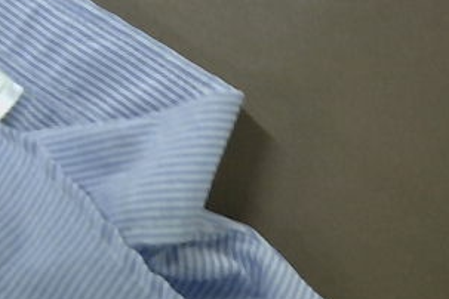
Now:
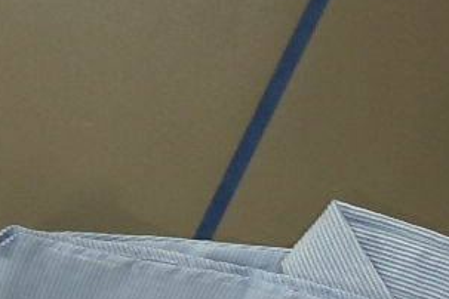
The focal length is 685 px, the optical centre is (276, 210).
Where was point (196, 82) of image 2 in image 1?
out of view
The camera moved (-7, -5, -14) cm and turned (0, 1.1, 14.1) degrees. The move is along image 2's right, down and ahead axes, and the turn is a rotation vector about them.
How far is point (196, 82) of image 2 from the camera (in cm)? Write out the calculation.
Match in image 1: out of view, so can't triangulate
Estimated depth ≈ 37.4 cm
